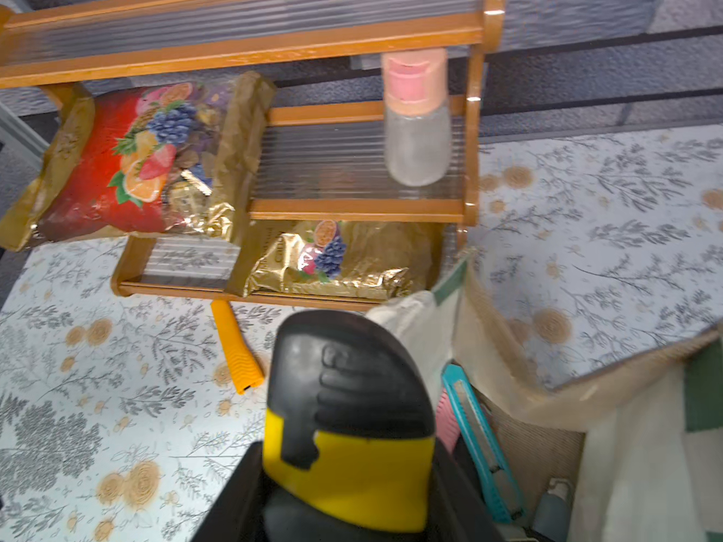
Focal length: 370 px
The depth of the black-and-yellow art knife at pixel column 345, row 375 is 77 mm.
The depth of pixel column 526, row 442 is 392 mm.
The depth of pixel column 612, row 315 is 436 mm.
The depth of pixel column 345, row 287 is 446 mm.
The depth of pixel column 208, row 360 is 477 mm.
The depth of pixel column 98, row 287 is 555 mm.
